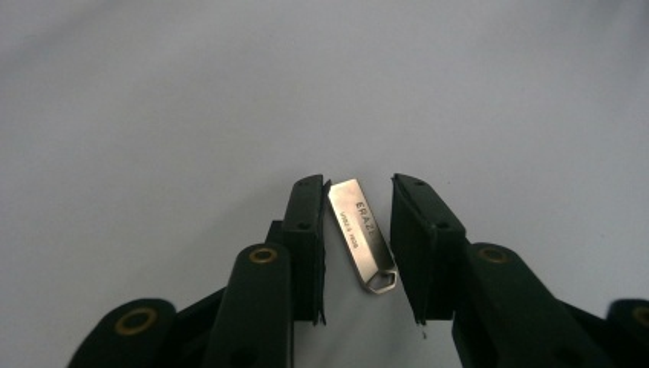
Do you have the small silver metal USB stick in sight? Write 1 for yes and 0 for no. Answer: 1
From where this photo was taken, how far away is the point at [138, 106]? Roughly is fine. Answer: About 0.12 m.
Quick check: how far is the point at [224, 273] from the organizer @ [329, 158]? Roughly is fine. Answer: Organizer not visible.
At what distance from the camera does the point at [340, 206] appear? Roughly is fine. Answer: About 0.11 m.
